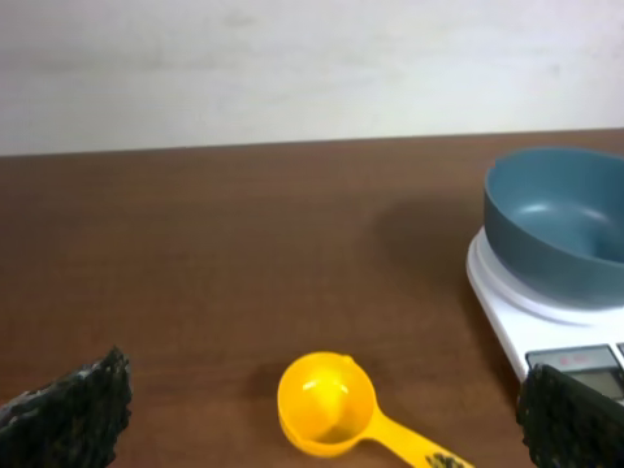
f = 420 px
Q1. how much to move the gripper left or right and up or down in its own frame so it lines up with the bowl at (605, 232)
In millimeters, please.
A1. 255 right / 98 down

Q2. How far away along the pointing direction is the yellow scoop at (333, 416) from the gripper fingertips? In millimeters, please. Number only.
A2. 136

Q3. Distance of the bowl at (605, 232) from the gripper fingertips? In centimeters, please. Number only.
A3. 39.3

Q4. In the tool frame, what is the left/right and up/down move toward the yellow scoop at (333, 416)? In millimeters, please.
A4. 1 right / 170 down

